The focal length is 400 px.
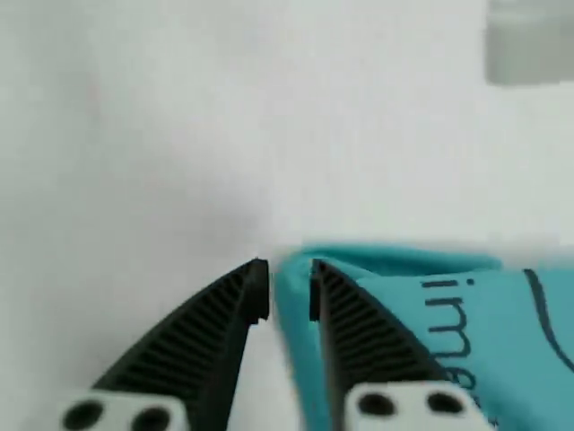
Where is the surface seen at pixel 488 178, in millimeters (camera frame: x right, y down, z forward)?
(68, -13, 138)

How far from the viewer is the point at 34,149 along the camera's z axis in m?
0.163

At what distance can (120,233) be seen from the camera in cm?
15.8

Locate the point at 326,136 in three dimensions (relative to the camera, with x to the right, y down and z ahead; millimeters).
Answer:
(14, -29, 147)

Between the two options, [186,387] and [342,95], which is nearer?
[186,387]

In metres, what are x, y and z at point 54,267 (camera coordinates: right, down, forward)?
(-0.093, 0.020, 0.163)

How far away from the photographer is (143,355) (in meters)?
0.089

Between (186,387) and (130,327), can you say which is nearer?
(186,387)

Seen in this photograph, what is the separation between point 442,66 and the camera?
0.140m

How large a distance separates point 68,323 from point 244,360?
0.239 feet

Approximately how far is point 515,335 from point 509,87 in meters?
0.082

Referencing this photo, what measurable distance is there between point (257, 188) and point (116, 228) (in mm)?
58

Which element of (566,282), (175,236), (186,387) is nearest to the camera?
(186,387)

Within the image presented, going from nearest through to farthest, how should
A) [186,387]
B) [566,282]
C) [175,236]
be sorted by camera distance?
[186,387], [566,282], [175,236]

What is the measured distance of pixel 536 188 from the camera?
0.445 ft

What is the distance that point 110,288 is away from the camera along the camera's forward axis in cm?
16.0

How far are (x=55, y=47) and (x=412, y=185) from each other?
14.7cm

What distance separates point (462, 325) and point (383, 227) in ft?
0.133

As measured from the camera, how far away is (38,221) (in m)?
0.162

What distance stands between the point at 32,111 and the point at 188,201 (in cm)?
7.4

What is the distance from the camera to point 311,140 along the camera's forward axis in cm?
14.7

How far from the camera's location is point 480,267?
0.464 ft
